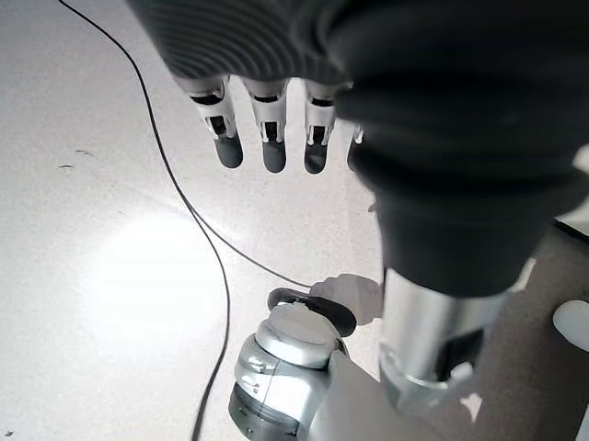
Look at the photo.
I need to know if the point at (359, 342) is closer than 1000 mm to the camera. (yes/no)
Yes
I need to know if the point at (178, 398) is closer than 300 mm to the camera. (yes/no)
No
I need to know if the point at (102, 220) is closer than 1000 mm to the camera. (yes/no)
Yes
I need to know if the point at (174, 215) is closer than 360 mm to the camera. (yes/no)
No
